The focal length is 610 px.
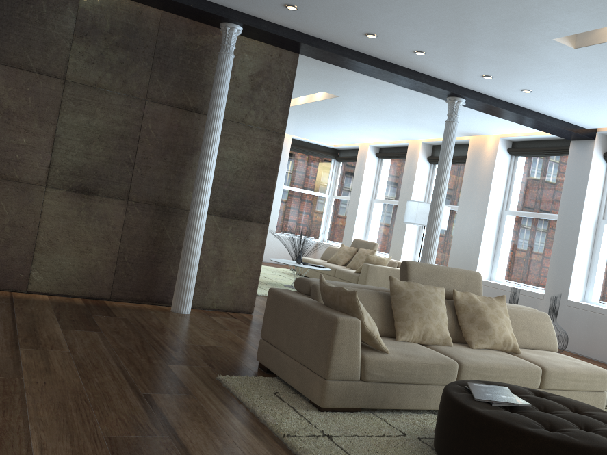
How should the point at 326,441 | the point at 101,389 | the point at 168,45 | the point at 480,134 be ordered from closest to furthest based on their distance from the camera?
the point at 326,441
the point at 101,389
the point at 168,45
the point at 480,134

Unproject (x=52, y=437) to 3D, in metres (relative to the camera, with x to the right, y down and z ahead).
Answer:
(-1.08, 0.90, 2.62)

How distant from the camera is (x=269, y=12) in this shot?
5.72 metres

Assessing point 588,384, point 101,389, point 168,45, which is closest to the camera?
point 101,389

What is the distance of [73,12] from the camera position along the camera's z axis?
5566 millimetres

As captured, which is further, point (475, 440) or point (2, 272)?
point (2, 272)

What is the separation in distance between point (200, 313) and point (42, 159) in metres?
2.12

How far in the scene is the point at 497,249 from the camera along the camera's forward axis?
9980mm

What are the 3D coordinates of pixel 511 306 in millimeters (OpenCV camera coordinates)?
(1796, 679, 5258)

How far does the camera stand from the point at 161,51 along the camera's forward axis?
5958 millimetres

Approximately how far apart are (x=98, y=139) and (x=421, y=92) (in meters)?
3.81

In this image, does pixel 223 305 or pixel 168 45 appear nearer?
pixel 168 45

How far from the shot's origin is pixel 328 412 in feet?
11.8

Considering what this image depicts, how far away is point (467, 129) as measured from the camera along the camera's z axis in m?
9.66

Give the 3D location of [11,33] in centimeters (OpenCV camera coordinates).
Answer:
(-259, -172, 536)

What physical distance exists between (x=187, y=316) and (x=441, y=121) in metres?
5.39

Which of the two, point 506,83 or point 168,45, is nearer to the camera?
point 168,45

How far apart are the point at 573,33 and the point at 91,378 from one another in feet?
14.6

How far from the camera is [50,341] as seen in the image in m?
4.14

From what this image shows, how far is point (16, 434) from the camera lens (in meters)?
2.59

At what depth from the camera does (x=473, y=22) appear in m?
5.08

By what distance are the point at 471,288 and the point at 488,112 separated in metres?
3.62

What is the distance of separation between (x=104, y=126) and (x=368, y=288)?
9.98 feet
